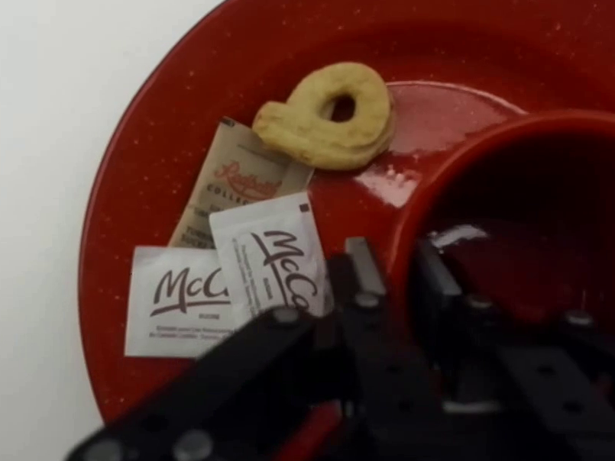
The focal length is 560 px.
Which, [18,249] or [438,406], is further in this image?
[18,249]

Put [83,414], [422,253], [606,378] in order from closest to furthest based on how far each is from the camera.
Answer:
[606,378] < [422,253] < [83,414]

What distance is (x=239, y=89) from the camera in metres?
0.22

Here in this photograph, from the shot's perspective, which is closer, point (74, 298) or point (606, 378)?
point (606, 378)

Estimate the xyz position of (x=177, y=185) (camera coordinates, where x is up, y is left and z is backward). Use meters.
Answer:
(0.018, 0.052, -0.220)

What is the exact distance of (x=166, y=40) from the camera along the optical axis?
24.2cm

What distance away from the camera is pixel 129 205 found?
0.22 metres

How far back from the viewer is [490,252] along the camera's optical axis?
22.3 cm

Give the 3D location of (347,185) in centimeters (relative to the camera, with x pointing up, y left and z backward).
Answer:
(1.9, -1.6, -22.8)

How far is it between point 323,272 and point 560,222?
0.297ft

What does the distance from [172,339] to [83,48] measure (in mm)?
135

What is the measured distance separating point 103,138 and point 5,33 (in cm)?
6.9

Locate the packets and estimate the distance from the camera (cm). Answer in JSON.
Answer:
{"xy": [270, 253], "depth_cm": 21.8}

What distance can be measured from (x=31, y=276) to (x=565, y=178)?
0.21m

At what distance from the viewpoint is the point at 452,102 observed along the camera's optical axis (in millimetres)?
228

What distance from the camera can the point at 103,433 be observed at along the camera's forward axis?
9.0 cm

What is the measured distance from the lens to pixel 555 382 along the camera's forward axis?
0.10 m

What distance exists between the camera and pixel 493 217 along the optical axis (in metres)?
0.22
